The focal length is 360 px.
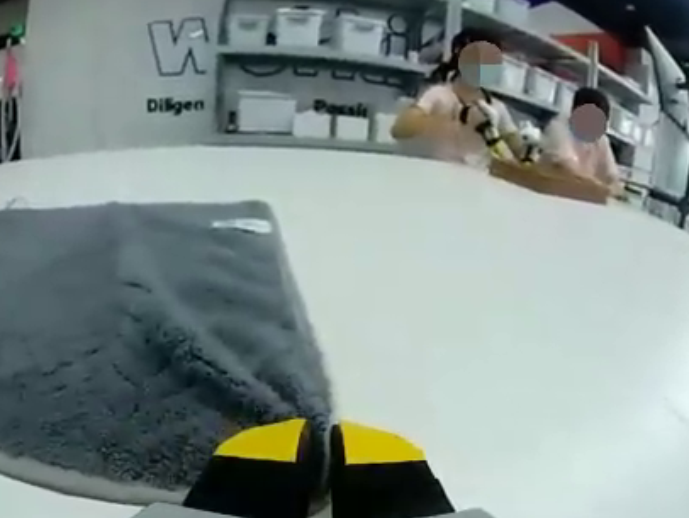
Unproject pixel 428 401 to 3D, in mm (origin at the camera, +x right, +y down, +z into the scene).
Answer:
(39, 64, 150)

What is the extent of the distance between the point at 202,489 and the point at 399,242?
29.9cm

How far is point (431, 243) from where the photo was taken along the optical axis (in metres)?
0.35

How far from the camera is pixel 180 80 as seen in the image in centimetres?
226.9

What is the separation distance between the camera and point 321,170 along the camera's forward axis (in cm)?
68.8

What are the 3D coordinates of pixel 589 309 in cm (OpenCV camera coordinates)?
(20.5, 4.2, 24.7)

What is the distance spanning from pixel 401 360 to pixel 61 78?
3.15 m

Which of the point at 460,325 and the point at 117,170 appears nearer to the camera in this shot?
the point at 460,325

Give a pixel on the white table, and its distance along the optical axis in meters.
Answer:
[562,328], 0.217 meters

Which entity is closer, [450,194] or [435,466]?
[435,466]

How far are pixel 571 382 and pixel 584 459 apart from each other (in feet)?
0.19

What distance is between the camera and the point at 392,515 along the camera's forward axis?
0.205 ft

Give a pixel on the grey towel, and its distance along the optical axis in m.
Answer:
(70,328), 0.140 m

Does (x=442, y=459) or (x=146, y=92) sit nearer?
(x=442, y=459)

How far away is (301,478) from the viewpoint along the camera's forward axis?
0.08m

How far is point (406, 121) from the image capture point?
4.184ft

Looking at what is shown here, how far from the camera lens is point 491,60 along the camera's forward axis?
123.5 cm

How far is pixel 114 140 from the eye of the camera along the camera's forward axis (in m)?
2.27

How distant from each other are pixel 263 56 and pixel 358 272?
8.500 feet
